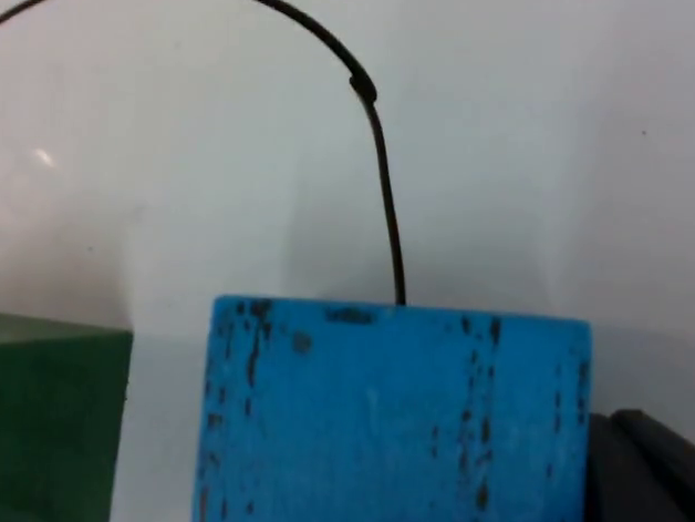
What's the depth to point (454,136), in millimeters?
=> 146 millimeters or so.
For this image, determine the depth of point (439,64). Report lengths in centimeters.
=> About 14.8 centimeters.
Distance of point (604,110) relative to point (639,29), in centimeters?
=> Looks like 1.8 centimeters.
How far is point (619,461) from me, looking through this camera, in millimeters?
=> It's roughly 96 millimeters from the lens.
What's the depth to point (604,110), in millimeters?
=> Roughly 140 millimeters from the viewpoint.
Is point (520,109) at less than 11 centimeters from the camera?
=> No.
